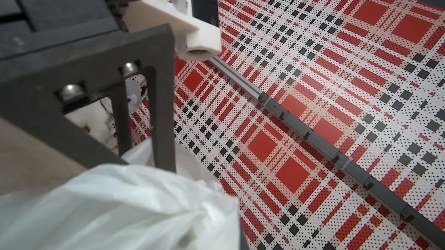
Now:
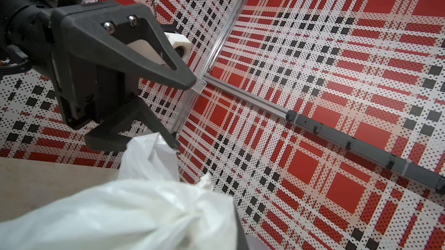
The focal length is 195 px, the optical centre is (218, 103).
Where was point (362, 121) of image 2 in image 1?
[323, 118]
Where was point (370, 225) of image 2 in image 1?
[305, 204]
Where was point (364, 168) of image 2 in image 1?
[313, 157]
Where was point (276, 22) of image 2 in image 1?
[271, 2]
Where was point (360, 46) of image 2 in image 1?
[340, 49]
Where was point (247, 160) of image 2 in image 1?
[213, 129]
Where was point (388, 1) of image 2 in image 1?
[376, 14]
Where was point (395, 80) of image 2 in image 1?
[360, 88]
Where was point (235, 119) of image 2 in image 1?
[209, 89]
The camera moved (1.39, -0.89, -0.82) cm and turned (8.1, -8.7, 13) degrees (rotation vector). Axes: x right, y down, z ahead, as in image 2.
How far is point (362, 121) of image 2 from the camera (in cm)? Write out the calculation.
Match in image 1: (323, 118)
Lens distortion: small
With the camera's turn undone = (323, 118) rotated by (-8.1, 8.7, -13) degrees = (371, 118)
Parallax in x = 371 - 362 = 9 px, too small to triangulate
Depth ~ 52.3 cm
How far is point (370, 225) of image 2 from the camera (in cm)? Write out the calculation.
Match in image 1: (305, 204)
Lens distortion: small, but non-square pixels can throw off triangulation
Depth ~ 46.3 cm
